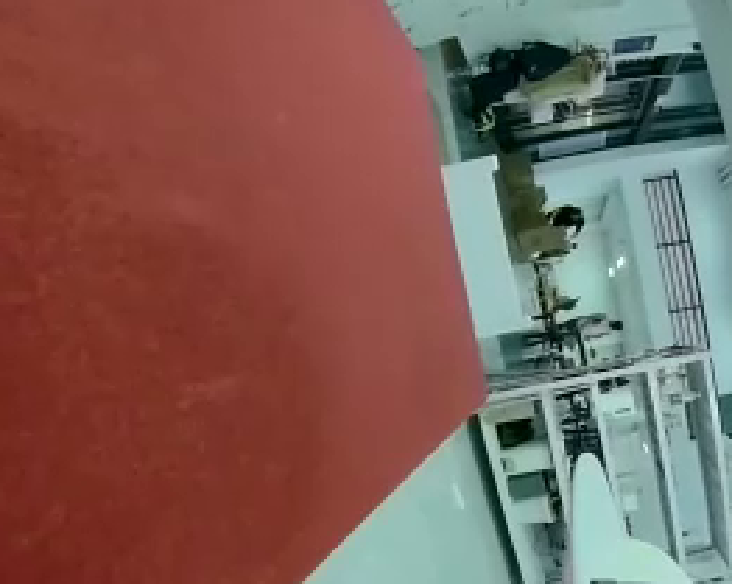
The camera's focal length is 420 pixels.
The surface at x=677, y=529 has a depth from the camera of 1664 millimetres.
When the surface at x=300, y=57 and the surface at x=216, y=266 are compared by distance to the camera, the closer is the surface at x=216, y=266.
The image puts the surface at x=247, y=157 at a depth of 225 millimetres.
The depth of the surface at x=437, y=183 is 530 millimetres.
